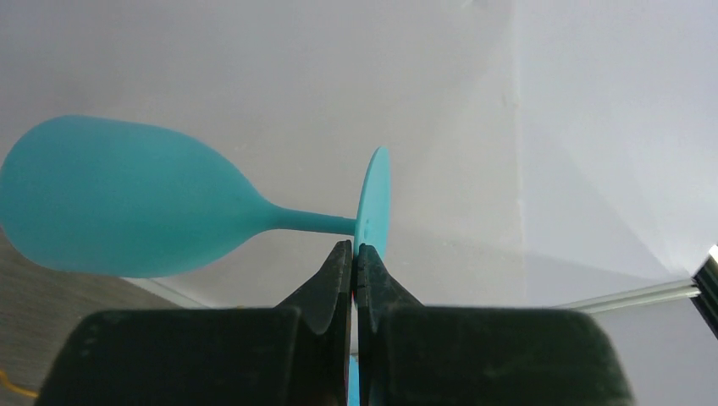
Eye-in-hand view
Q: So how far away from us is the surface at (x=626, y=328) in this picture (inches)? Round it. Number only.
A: 33
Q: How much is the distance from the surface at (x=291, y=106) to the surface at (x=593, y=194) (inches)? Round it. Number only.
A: 18
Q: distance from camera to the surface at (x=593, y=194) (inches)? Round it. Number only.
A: 21
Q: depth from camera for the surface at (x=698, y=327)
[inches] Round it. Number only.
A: 31
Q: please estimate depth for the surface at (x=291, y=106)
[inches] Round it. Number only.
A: 14
